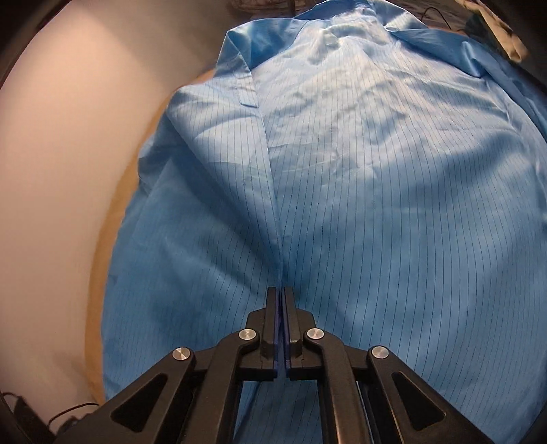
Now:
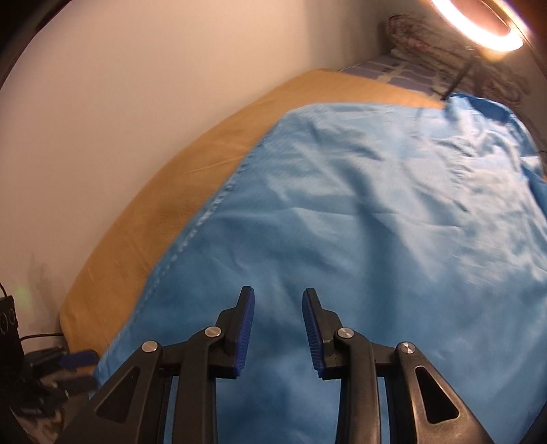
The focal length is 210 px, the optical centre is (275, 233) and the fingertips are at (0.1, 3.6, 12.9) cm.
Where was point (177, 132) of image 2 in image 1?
[94, 213]
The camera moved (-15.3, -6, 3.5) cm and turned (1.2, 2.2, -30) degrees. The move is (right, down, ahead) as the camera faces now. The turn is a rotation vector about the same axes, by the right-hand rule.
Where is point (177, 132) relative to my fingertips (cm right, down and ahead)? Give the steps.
Same point in image 1: (94, 213)
Lens distortion: too large to triangulate
Depth by eye ≈ 25.8 cm
Right of the camera ≈ -14.3 cm
Down from the camera ≈ -14.9 cm
Offset = (right, down, depth) - fingertips = (-14.3, -14.9, 25.8) - (0.1, 3.6, 12.9) = (-14.4, -18.5, 12.9) cm
Between the fingers? no
